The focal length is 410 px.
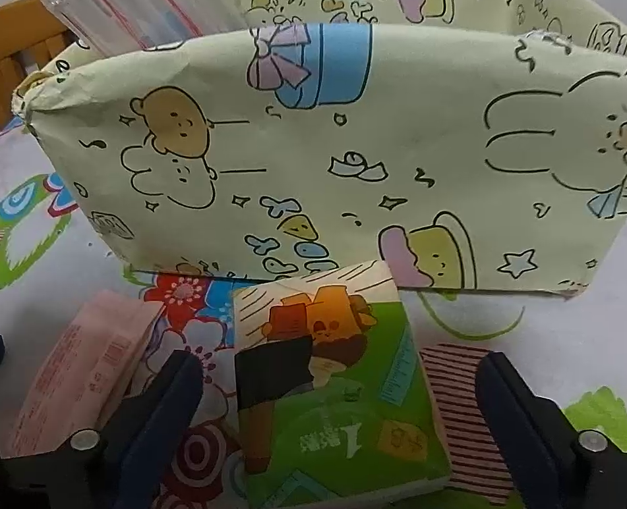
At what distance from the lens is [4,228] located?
0.709 ft

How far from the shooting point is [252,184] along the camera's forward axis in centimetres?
11.6

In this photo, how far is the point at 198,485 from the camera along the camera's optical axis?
0.366ft

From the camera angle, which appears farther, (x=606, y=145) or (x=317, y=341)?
(x=317, y=341)

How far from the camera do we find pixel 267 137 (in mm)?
102

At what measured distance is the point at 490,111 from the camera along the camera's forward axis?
0.273ft

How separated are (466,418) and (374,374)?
40 mm

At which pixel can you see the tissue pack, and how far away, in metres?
(335, 391), 0.102 metres

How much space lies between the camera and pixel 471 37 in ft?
0.239

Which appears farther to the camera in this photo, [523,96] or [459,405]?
[459,405]

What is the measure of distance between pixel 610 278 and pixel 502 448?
0.340 ft

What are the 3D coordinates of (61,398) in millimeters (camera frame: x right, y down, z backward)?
(-96, 55, -126)

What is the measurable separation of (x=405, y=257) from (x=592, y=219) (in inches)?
2.46

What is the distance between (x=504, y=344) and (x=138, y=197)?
0.440 ft

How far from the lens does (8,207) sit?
23.0 centimetres

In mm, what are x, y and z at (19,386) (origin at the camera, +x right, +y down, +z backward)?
(-133, 59, -140)

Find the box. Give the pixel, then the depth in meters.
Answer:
[342, 154], 0.102 meters

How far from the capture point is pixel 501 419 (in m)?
0.087

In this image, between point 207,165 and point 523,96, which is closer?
point 523,96
